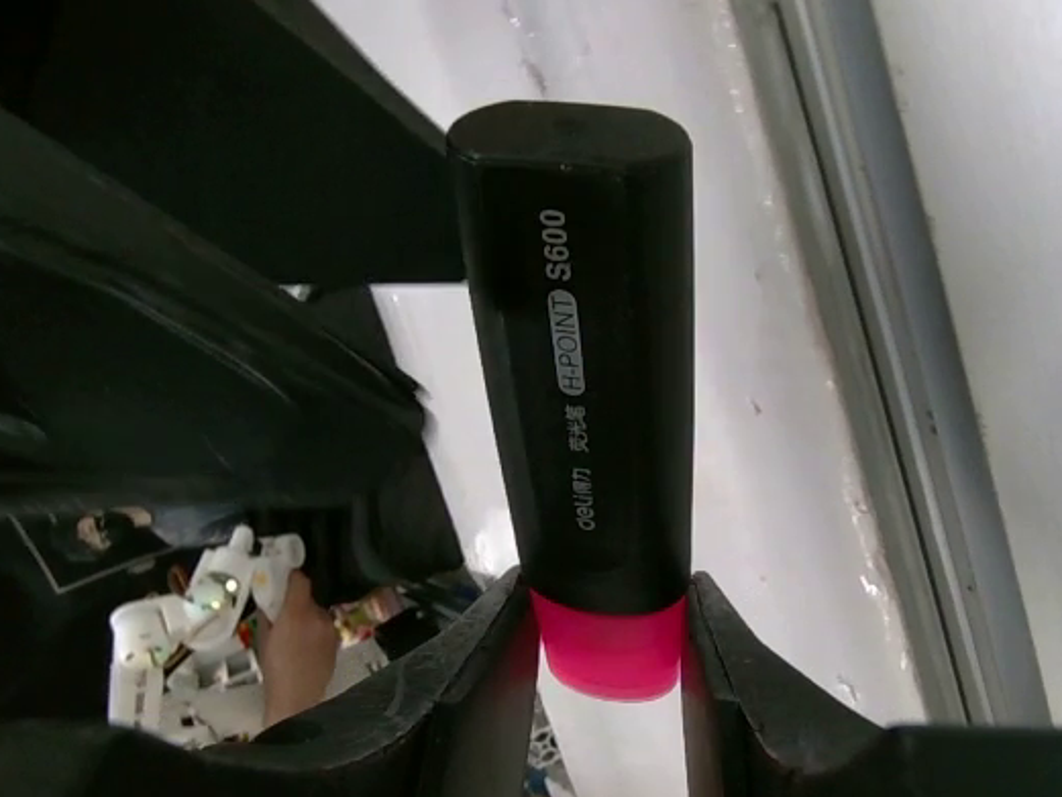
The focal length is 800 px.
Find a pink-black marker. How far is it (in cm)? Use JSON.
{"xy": [575, 192], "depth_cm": 7.4}
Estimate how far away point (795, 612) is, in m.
0.356
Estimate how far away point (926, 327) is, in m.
0.253
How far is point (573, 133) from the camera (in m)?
0.076
